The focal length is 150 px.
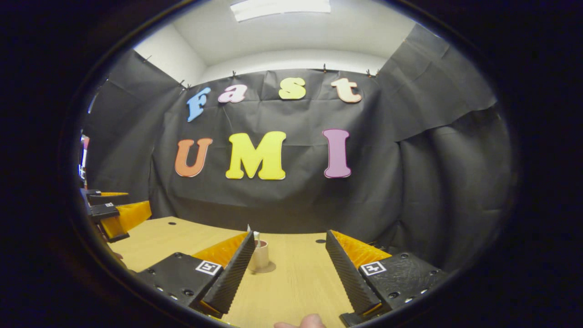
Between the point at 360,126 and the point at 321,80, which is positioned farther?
the point at 321,80

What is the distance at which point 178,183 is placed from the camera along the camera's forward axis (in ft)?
2.428

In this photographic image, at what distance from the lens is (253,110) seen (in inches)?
34.98

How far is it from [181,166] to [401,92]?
156.1 cm

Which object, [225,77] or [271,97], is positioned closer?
[271,97]

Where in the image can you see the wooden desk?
(291, 282)

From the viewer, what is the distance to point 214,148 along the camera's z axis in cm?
81.3

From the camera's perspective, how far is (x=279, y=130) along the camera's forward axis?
82.3 cm

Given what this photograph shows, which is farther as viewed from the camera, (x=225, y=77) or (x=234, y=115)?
(x=225, y=77)

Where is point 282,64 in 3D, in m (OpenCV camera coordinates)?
(-0.124, -1.366, 1.279)

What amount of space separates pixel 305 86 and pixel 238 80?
0.614 meters

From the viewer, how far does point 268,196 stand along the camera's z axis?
2.335ft

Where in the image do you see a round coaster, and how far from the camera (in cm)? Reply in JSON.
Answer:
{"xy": [268, 269], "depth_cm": 33.5}

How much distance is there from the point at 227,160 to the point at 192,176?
0.883 ft

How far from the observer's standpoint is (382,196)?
0.665 meters

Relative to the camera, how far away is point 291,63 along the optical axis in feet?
4.000

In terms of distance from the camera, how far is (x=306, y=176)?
720 millimetres

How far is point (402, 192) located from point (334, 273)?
64.2 cm

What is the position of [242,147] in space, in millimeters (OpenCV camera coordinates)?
(-294, -137, 801)
